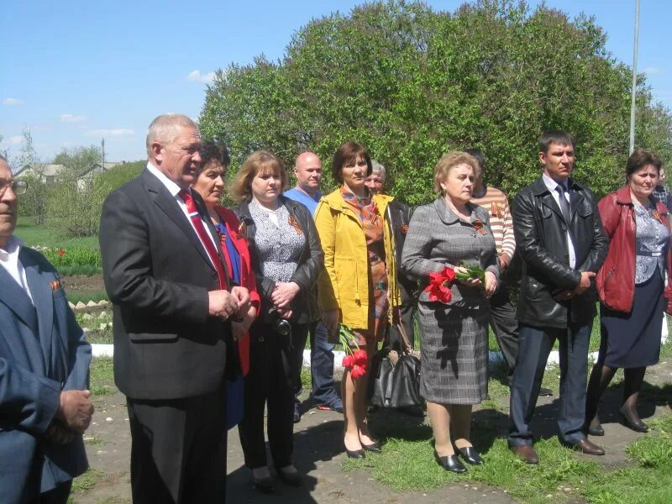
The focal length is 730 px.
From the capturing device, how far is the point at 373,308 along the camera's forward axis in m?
5.23

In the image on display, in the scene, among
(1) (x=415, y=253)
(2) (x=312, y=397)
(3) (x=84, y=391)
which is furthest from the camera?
(2) (x=312, y=397)

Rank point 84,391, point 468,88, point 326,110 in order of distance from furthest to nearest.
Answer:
1. point 326,110
2. point 468,88
3. point 84,391

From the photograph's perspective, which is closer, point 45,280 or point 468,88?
point 45,280

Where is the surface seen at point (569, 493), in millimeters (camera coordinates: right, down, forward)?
(1472, 1520, 4570)

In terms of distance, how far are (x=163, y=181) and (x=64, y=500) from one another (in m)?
1.39

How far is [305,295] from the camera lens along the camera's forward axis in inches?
191

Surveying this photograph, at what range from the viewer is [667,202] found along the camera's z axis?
6145 millimetres

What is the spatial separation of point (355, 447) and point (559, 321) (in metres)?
1.70

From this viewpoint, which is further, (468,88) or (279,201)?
(468,88)

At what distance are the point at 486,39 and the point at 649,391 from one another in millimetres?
11988

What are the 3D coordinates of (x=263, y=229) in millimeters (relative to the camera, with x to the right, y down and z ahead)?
(-480, -147, 4801)

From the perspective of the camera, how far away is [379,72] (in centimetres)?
1975

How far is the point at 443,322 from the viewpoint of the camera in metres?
4.98

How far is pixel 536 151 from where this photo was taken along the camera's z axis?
14.8 meters

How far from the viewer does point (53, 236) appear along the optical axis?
27344mm

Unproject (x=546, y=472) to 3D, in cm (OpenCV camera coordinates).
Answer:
(140, 146, 482)

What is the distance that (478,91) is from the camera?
1505 cm

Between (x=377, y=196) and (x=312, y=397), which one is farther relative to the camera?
(x=312, y=397)

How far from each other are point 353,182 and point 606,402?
3.21 m

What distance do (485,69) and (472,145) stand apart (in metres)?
3.23

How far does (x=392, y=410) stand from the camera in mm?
6402

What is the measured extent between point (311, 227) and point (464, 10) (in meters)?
19.4
